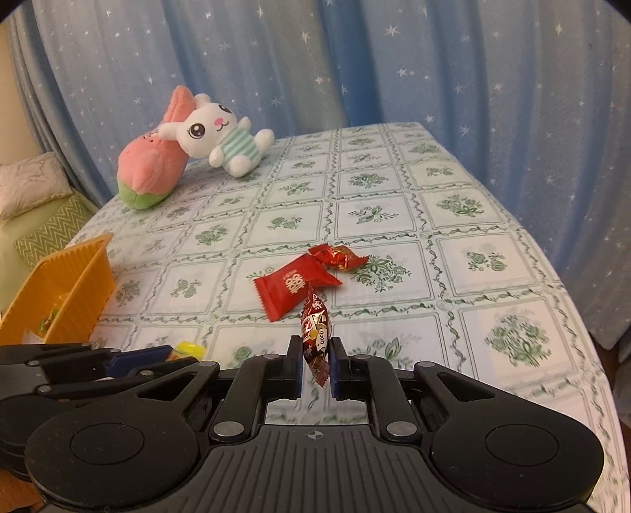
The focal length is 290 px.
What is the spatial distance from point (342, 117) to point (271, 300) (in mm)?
509

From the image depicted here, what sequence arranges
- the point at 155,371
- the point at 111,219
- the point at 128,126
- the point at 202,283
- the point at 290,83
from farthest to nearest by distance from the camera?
the point at 128,126 → the point at 290,83 → the point at 111,219 → the point at 202,283 → the point at 155,371

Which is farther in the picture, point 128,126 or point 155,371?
point 128,126

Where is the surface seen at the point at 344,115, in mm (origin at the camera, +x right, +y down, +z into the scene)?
(66, -351, 589)

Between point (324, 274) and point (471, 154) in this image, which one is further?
point (471, 154)

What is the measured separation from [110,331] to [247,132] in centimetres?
39.7

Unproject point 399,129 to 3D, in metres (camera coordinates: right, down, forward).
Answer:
(0.171, -0.290, 0.529)

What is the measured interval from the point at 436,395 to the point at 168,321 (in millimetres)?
268

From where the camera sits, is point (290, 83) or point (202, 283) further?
point (290, 83)

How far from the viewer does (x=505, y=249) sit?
0.241m

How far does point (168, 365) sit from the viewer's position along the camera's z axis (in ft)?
0.534

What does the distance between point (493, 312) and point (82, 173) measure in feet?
5.271

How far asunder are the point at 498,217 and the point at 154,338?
1.242ft

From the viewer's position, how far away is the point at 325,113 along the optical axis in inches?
22.95

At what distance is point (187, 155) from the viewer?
0.497 meters

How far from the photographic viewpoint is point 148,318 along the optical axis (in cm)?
27.7

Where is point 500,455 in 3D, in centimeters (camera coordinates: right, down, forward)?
(3.7, 3.7, 4.2)

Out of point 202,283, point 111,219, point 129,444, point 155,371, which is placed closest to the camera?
point 129,444

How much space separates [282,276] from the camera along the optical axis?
247mm

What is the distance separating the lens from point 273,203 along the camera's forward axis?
38.3cm

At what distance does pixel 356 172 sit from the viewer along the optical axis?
1.335ft

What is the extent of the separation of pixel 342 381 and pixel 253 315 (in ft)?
0.558

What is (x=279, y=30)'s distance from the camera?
1.575 feet
